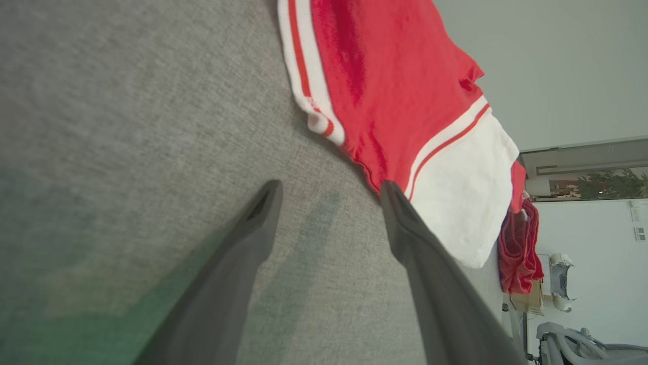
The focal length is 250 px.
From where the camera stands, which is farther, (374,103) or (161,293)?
(374,103)

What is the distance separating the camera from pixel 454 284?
0.209 ft

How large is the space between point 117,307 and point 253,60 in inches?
3.34

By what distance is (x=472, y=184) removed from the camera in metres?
0.19

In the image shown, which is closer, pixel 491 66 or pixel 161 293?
pixel 161 293

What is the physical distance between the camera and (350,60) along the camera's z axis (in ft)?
0.37

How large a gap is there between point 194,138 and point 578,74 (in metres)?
1.00

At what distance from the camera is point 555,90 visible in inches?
28.63

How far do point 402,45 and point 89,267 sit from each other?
0.529 ft

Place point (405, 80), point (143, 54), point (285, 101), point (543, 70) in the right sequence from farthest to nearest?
1. point (543, 70)
2. point (405, 80)
3. point (285, 101)
4. point (143, 54)

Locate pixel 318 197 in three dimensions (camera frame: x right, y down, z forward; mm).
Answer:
(-2, 10, 109)

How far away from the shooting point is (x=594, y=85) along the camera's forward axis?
0.68 metres

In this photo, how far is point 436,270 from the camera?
6.8 centimetres

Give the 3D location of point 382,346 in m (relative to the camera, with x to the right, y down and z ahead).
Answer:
(0.036, 0.105, 0.147)

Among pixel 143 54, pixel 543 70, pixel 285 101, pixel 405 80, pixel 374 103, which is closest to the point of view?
pixel 143 54

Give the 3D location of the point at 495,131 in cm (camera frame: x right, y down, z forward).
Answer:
(14.7, -3.7, 20.8)

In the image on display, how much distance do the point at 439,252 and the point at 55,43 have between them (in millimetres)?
111

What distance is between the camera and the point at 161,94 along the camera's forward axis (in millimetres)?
68

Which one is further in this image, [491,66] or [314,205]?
[491,66]

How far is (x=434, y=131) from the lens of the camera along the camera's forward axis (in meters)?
0.17

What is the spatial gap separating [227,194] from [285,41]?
0.06 m

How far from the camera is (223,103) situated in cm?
8.0

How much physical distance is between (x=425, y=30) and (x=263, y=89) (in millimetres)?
119
